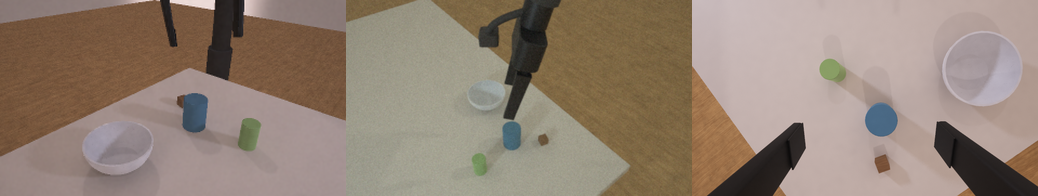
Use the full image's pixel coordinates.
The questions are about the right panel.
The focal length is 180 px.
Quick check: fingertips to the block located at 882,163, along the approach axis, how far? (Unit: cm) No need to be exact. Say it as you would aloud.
thirteen centimetres
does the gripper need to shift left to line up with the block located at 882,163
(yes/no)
no
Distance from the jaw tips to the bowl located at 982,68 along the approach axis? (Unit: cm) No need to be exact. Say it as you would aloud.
seventeen centimetres
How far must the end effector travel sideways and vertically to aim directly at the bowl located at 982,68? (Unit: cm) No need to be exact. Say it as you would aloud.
right by twenty centimetres and up by four centimetres
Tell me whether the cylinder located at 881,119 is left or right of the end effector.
right
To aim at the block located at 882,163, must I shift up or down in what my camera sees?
down
